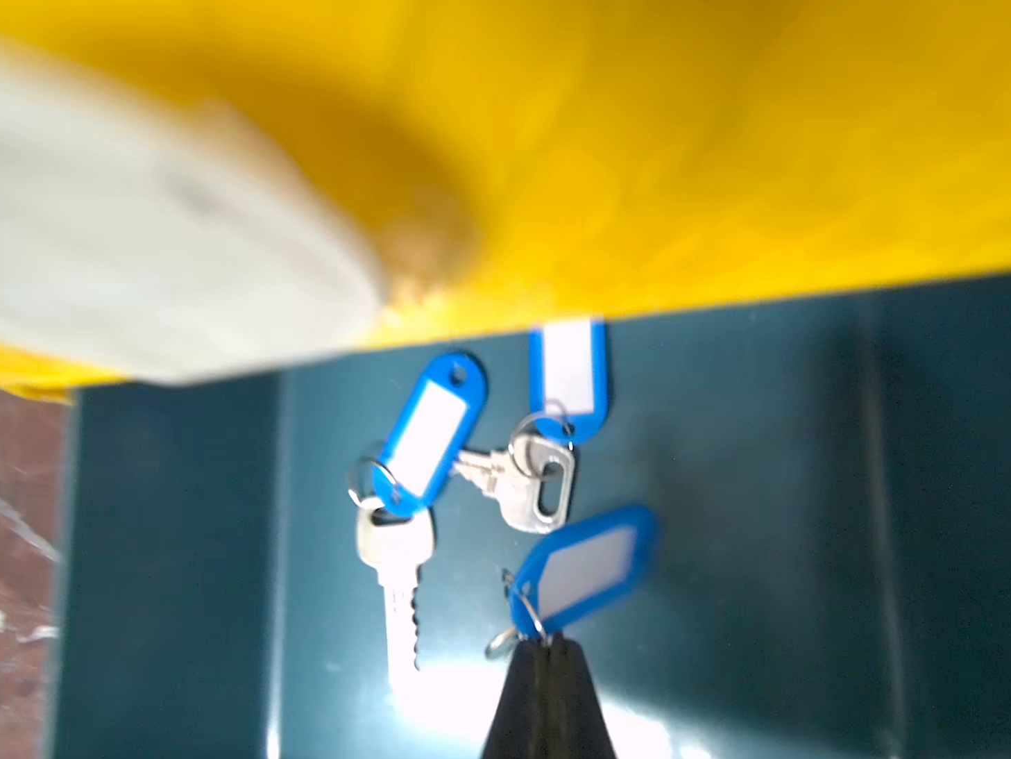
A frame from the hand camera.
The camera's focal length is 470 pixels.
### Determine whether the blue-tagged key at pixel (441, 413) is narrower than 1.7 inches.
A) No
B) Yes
B

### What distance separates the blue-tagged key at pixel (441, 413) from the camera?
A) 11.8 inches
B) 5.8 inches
B

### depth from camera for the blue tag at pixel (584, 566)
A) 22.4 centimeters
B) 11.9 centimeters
B

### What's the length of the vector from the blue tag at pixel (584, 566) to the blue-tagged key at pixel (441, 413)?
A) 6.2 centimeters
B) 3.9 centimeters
A

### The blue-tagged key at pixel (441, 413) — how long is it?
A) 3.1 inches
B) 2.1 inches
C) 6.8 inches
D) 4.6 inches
B

